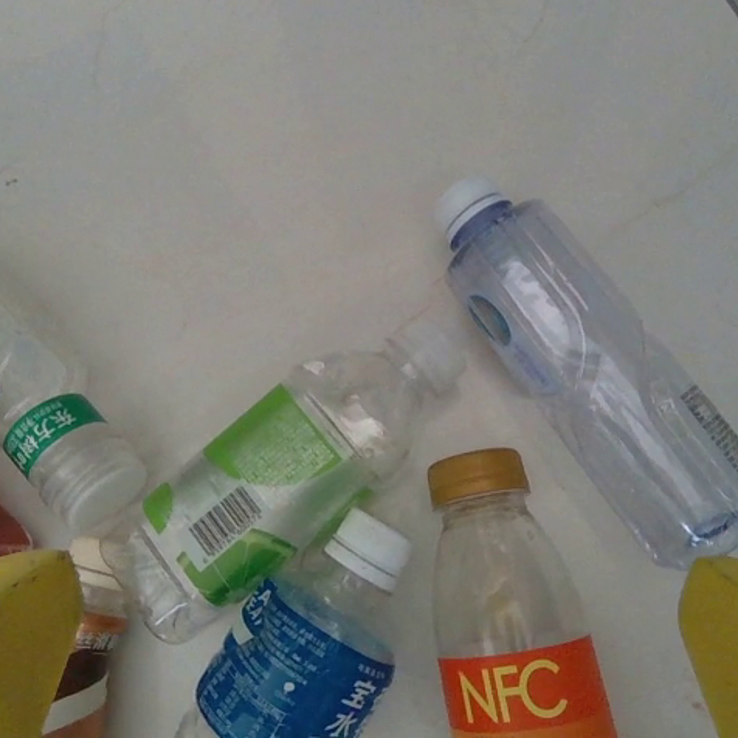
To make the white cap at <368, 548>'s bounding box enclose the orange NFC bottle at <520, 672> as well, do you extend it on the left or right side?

right

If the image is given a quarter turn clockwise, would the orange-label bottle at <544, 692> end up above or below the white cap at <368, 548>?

below

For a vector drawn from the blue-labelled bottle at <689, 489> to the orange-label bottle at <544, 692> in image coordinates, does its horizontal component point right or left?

left

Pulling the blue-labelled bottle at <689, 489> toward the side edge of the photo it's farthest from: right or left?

left

